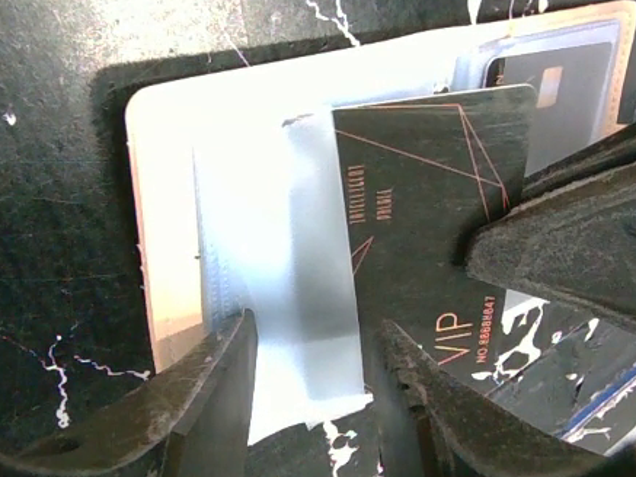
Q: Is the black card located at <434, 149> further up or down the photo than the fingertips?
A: The black card located at <434, 149> is further up in the photo.
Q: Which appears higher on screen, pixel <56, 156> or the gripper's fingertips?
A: Pixel <56, 156> is higher in the picture.
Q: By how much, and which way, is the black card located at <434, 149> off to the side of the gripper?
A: Estimate: 2.8 cm to the right.
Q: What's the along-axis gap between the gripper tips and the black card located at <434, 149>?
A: It's 2.5 cm.
